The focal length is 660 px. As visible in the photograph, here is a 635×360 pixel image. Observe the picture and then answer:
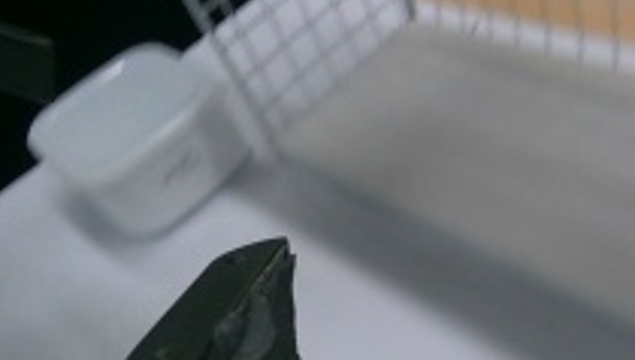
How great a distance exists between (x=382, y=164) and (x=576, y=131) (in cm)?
11.9

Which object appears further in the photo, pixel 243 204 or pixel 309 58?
pixel 309 58

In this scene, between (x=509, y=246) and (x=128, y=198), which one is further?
(x=128, y=198)

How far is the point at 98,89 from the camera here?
51.5cm

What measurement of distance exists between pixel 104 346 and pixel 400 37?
29.6 centimetres

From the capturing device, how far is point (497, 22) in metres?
0.471

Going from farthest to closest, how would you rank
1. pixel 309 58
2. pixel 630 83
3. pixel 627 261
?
pixel 309 58 > pixel 630 83 > pixel 627 261

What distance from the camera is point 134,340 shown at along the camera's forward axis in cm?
40.8

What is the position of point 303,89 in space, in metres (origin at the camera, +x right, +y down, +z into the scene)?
(-0.007, -0.067, 0.514)

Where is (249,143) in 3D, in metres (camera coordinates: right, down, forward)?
(-0.047, -0.026, 0.506)

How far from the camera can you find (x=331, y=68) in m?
0.516

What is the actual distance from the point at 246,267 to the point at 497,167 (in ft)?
0.991

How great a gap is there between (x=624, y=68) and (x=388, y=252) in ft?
0.612

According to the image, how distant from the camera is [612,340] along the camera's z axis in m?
0.285

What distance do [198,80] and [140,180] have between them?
78 millimetres

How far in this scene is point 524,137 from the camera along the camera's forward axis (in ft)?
1.252

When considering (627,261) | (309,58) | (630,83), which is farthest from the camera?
(309,58)

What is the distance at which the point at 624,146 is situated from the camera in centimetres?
34.6

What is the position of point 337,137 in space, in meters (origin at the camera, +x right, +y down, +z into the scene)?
(0.015, -0.028, 0.449)

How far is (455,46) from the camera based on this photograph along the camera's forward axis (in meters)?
0.472

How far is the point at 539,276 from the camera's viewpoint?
1.025ft

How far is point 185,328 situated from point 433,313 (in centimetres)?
27.6

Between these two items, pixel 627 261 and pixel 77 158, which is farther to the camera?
pixel 77 158
